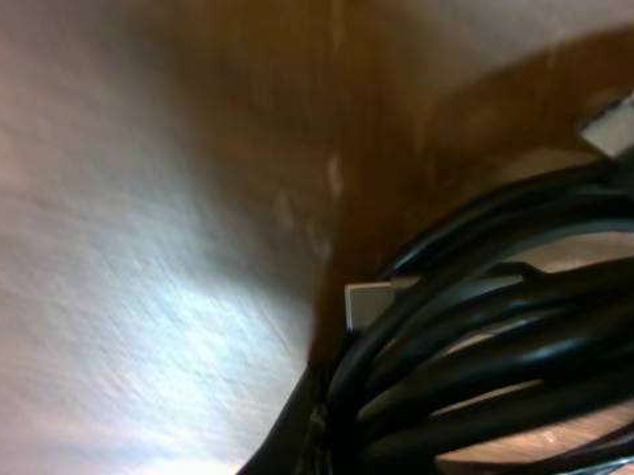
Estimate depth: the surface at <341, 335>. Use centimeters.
8.5 cm

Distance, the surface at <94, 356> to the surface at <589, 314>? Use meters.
0.091 m

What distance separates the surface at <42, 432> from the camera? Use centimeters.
10.7 cm

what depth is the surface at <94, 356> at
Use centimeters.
9.1 cm

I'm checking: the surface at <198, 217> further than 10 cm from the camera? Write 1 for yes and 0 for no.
0

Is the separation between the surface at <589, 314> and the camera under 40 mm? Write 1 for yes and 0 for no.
0

